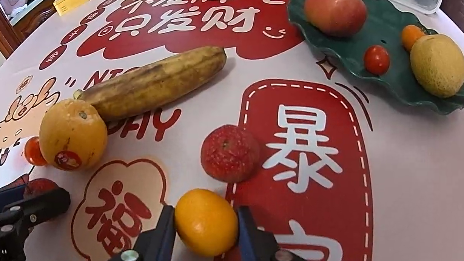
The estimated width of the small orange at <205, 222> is 0.031 metres.
